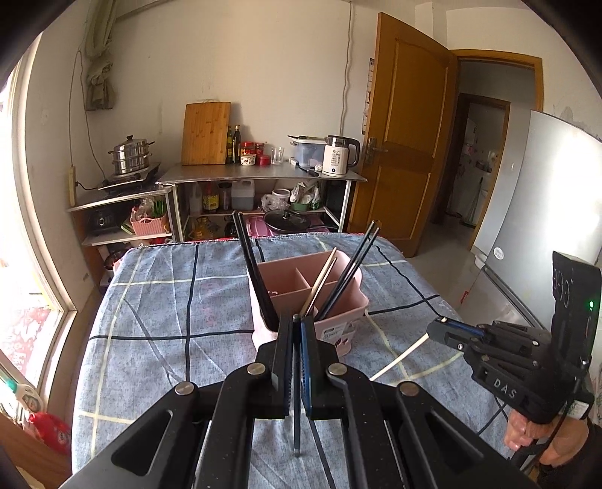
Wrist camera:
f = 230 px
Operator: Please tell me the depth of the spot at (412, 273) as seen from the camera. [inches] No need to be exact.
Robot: Roughly 22 in.
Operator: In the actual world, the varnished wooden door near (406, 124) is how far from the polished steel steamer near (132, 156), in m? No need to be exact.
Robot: Best guess: 1.74 m.
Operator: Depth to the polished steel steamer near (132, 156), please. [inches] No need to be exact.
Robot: Around 38 in.
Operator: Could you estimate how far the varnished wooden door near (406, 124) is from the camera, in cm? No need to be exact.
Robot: It's roughly 124 cm from the lens.
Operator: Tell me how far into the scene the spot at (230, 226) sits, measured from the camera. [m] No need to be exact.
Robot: 1.64 m or so.
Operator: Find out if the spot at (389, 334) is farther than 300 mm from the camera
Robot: Yes
